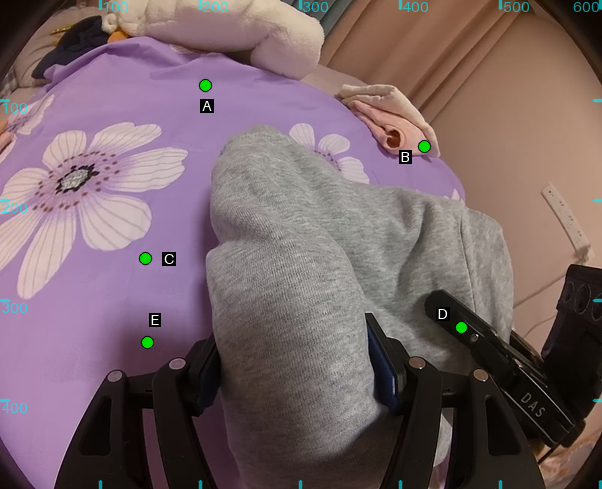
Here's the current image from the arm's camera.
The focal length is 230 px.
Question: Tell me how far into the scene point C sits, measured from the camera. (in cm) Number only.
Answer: 14.7

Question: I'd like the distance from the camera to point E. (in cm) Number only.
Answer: 11.7

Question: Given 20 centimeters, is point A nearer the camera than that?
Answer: No.

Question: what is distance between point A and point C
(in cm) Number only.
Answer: 36.0

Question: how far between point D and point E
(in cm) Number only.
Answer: 19.0

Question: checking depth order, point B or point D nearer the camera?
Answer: point D

